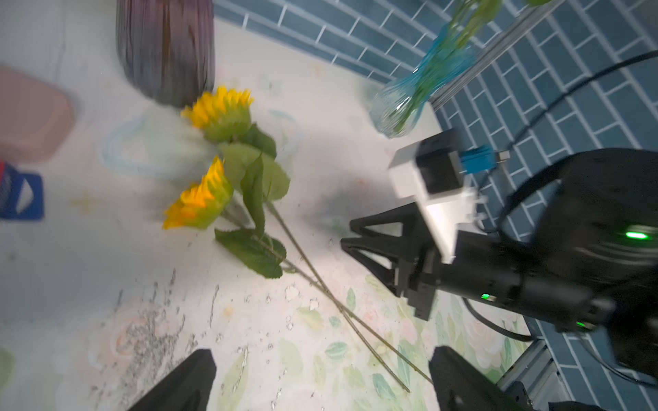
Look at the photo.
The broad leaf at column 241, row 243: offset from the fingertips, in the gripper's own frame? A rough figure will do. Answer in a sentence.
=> The fingertips will meet the broad leaf at column 241, row 243 after a gripper-frame move of 10cm to the left, 6cm down and 17cm forward.
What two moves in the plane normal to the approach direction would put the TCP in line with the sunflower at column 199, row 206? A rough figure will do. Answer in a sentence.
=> Lining up the fingers on the sunflower at column 199, row 206 means moving them 11cm to the left and 0cm up.
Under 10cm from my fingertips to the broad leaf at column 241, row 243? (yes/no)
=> No
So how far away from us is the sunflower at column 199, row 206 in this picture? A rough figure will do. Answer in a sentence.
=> In camera coordinates, the sunflower at column 199, row 206 has a depth of 21cm.
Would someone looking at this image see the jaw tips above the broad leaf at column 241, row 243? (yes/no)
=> No.
